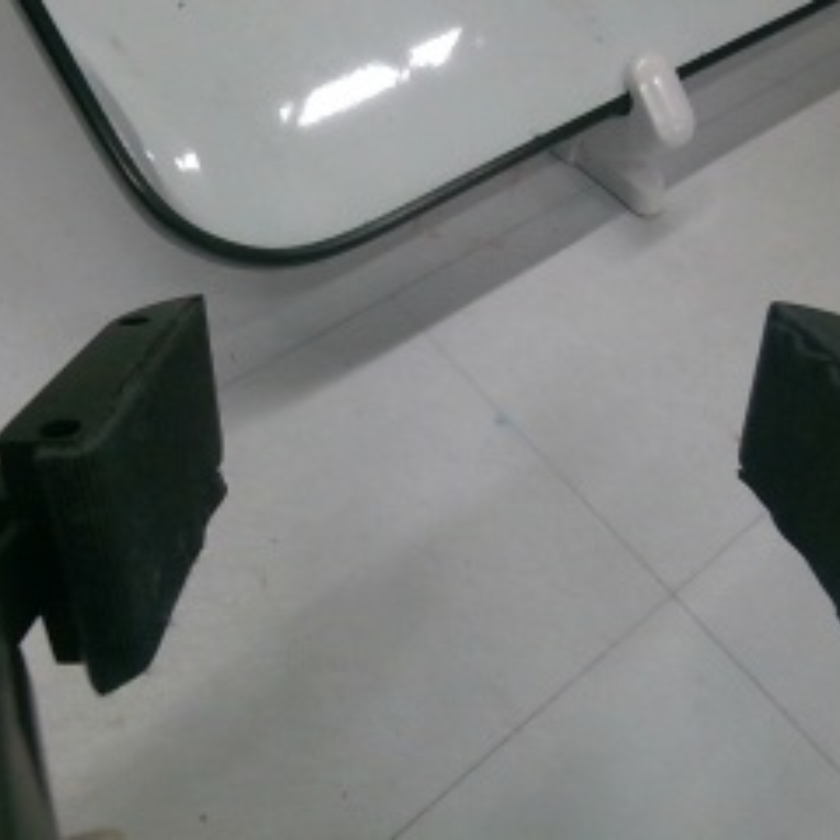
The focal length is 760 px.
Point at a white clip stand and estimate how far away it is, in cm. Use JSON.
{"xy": [621, 148], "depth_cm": 18.9}
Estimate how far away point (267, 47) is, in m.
0.142
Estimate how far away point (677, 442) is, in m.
0.165
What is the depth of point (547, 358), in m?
0.175
